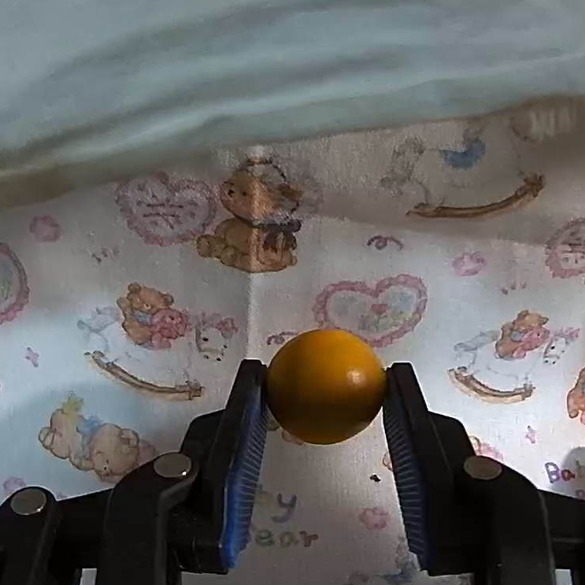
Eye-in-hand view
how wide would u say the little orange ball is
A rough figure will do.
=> 3 centimeters.
